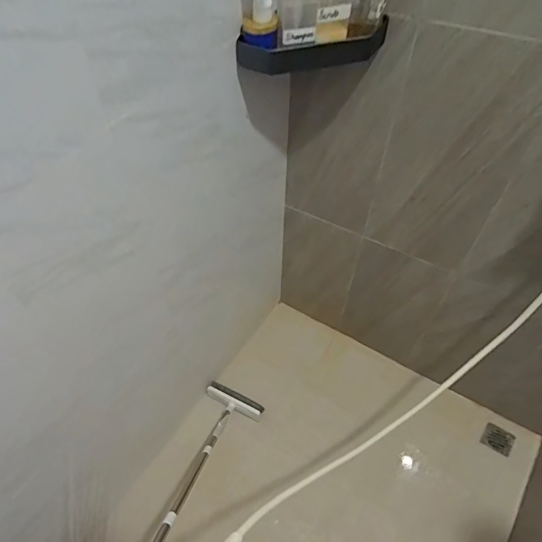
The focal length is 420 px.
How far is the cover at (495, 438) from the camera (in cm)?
143.0
